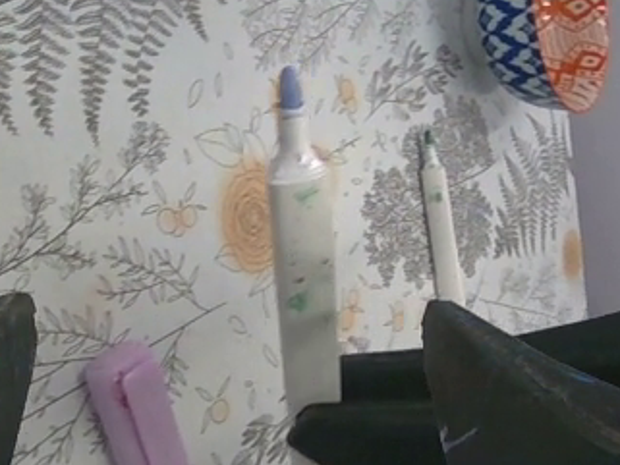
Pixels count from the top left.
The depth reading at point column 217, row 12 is 28.8 centimetres.
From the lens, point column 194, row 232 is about 27.8 centimetres away.
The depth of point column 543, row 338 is 17.8 centimetres.
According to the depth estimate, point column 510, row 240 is 50.7 centimetres from the camera.
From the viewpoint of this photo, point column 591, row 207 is 64.6 centimetres away.
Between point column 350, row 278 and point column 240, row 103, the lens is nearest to point column 240, row 103.
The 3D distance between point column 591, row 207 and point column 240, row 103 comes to 43.4 centimetres.
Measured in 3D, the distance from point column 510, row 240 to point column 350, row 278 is 18.6 centimetres.
